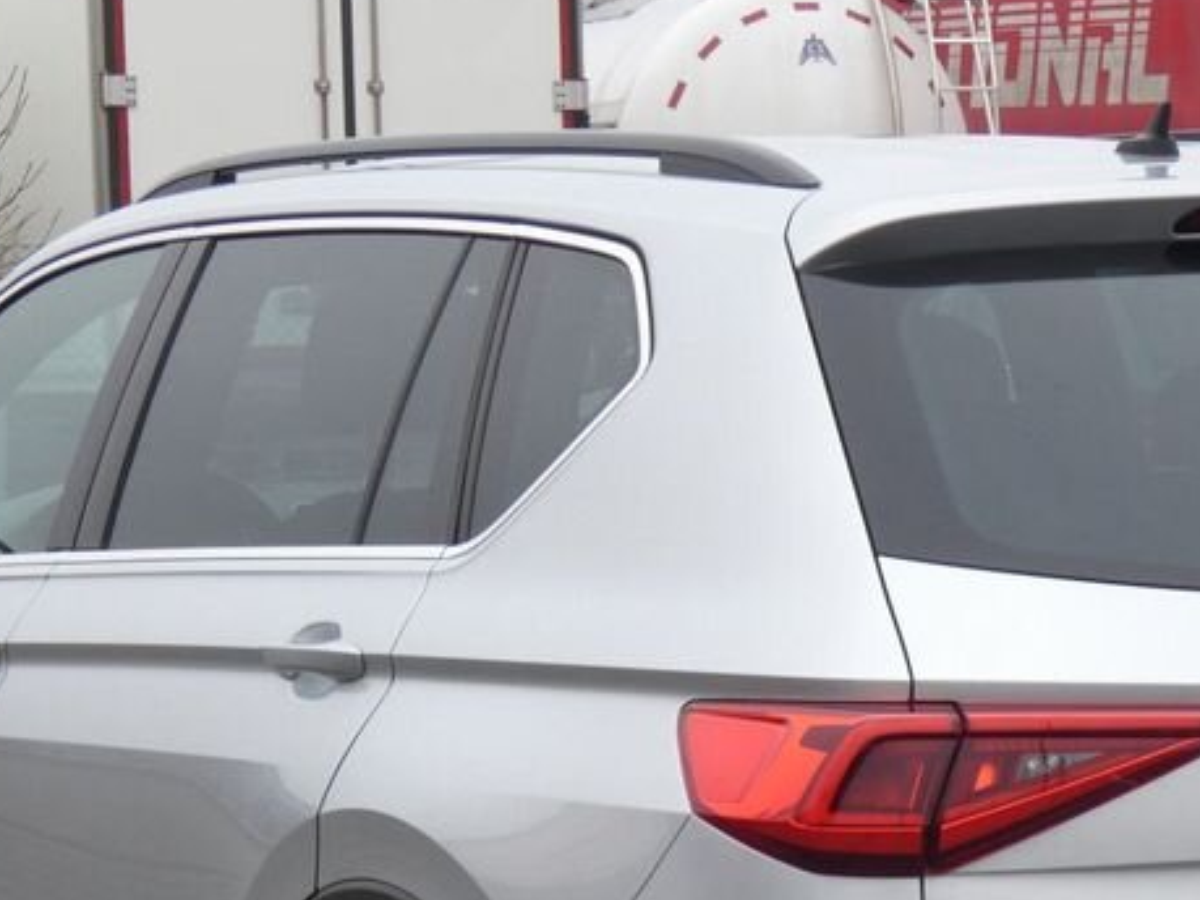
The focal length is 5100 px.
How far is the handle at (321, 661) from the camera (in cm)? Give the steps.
Endpoints: (264, 657), (367, 665)
Actual size ≈ 11.3 cm
Size in the image = √((367 - 264)² + (665 - 657)²) = 103 px
Distance from the camera = focal length × actual size / size in the image = 5100 × 11.3 / 103 = 559.5 cm
